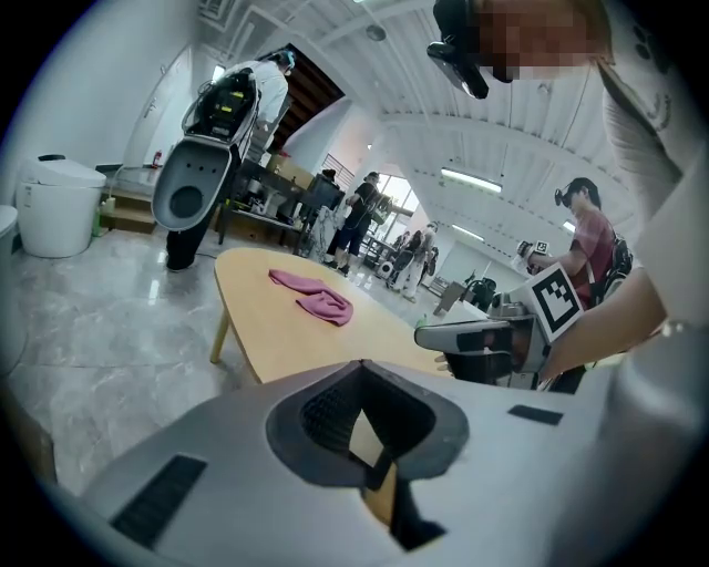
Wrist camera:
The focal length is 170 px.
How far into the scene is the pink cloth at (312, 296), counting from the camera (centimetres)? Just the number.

38.1

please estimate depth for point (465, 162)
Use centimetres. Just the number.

240.9

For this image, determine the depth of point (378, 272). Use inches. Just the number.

158.0

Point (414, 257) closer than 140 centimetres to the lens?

no

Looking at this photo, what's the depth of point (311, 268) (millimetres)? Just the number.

610

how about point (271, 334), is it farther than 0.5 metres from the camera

no

